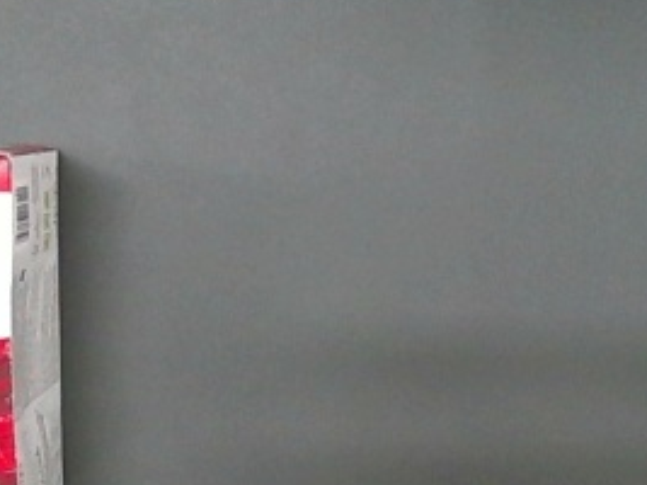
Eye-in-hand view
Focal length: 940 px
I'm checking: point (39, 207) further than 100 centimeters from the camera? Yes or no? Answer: No
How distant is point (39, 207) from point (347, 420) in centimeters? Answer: It comes to 21.6 centimeters.
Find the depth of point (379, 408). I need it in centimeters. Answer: The camera is 55.6 centimeters from point (379, 408).
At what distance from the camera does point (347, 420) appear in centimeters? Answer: It's roughly 55.6 centimeters from the lens.
